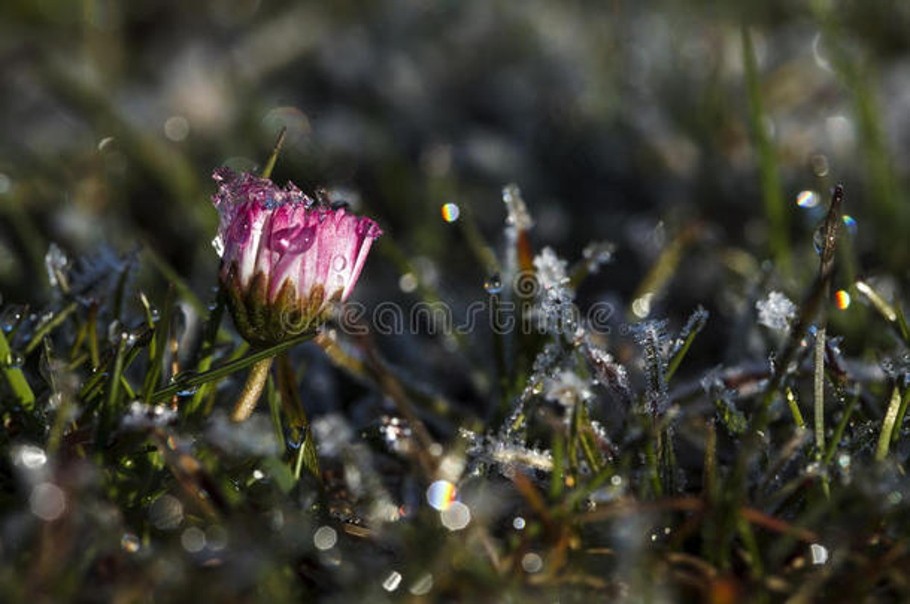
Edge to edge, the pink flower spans 11 mm.
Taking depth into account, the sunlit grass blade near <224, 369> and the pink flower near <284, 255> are 10 mm apart.
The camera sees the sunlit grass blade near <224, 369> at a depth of 96 mm.
